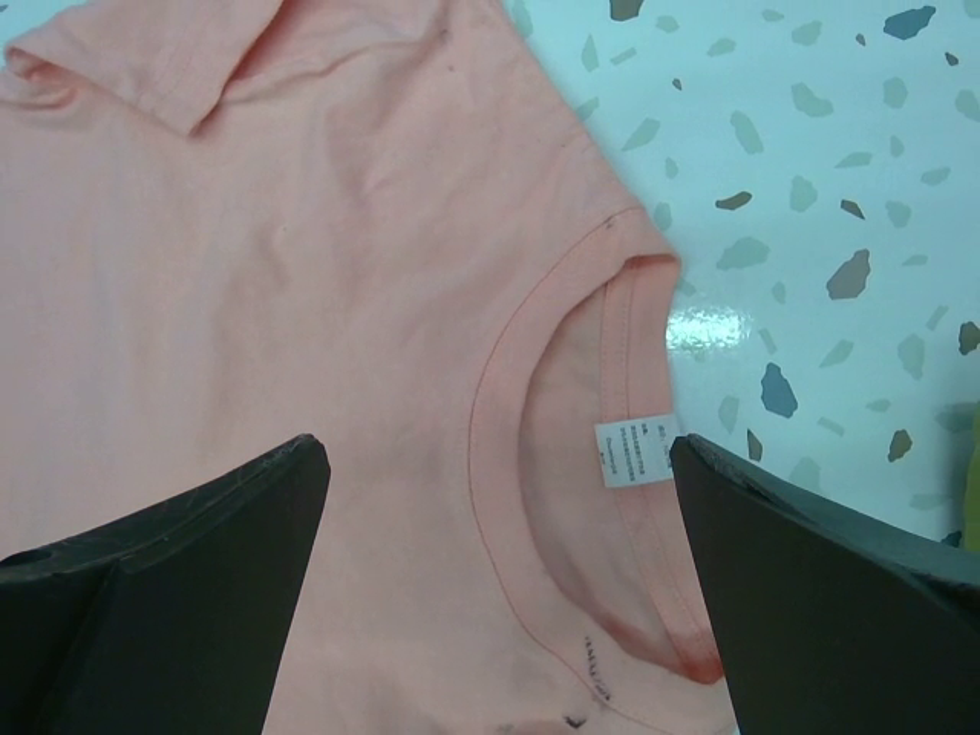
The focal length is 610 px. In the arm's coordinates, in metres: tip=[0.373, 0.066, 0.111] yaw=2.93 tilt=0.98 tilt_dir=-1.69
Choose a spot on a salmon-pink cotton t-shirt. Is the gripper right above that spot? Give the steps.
Salmon-pink cotton t-shirt: pixel (331, 221)
Going straight down, the gripper lands at: (530, 444)
Offset right in the image ≈ -0.085 m
Offset up in the image ≈ 0.095 m
Image right, in the arm's axes = (cos(yaw), sin(yaw)) = (cos(2.93), sin(2.93)) = (-0.978, 0.210)
Image up, in the arm's axes = (-sin(yaw), cos(yaw)) = (-0.210, -0.978)
Move = offset right * image right + offset up * image up = -0.085 * (-0.978, 0.210) + 0.095 * (-0.210, -0.978) = (0.063, -0.111) m
New position = tip + move = (0.373, 0.066) + (0.063, -0.111) = (0.436, -0.045) m
Length of the move = sqrt(0.063^2 + (-0.111)^2) = 0.128 m
Lined up (within 0.02 m)? 0.128 >= 0.02, so no
